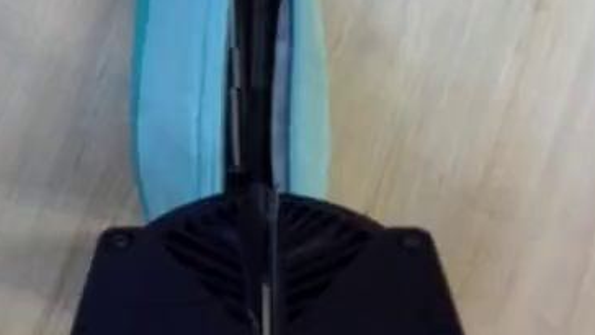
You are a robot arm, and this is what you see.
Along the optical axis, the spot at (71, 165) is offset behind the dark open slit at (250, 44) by 5.4 cm.
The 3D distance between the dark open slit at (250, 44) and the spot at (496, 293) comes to 20.8 cm.
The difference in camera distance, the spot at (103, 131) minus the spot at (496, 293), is -5.4 cm.
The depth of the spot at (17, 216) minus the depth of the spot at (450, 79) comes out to -6.2 cm.
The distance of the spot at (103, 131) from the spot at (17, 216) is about 5.7 cm.
